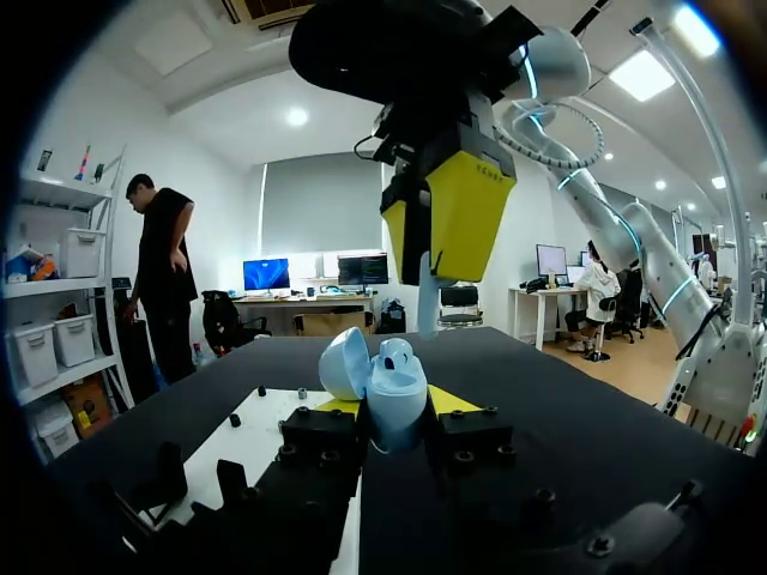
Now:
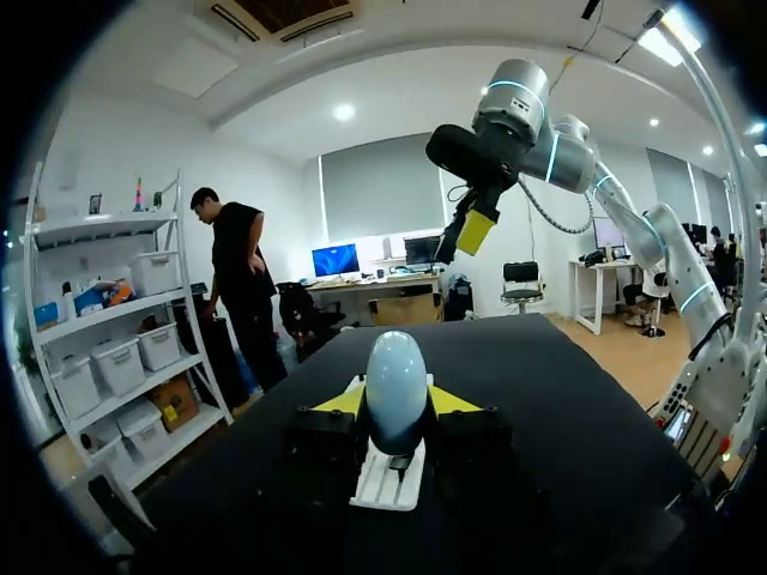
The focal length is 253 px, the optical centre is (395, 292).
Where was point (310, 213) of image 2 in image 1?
[247, 223]
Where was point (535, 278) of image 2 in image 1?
[474, 303]
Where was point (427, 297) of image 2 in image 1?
[357, 316]
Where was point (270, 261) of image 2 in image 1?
[198, 266]
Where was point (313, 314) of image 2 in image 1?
[237, 329]
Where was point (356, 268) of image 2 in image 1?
[286, 285]
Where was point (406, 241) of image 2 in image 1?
[341, 260]
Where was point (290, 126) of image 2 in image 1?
[243, 125]
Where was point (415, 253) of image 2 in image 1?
[348, 273]
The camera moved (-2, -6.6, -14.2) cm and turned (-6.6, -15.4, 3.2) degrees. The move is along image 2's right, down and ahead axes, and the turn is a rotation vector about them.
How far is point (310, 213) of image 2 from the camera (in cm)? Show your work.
In image 1: (247, 223)
Lens distortion: too large to triangulate
Depth by eye: about 318.7 cm
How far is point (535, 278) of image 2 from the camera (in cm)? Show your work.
In image 1: (474, 303)
Lens distortion: too large to triangulate
Depth by eye: about 194.5 cm
